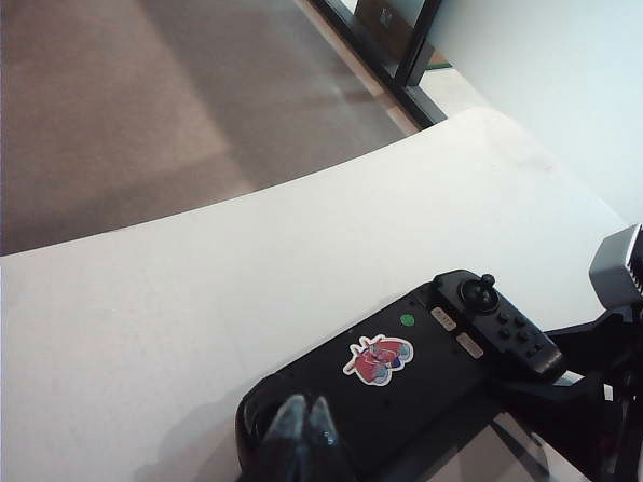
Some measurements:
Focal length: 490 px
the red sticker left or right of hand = Right.
